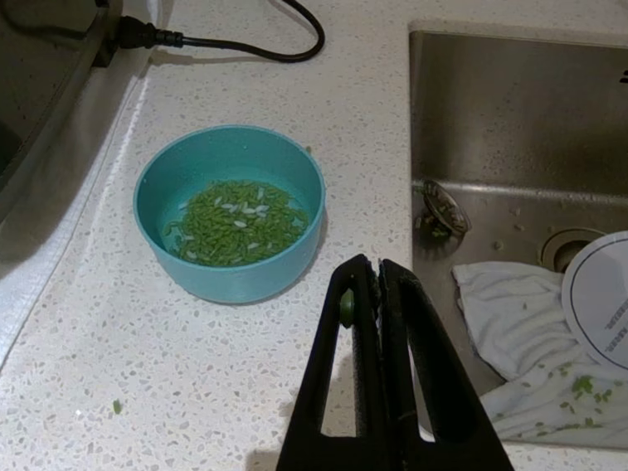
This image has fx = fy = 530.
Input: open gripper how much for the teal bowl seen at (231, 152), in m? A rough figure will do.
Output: 0.12
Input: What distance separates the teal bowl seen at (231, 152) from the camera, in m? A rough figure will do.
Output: 0.36
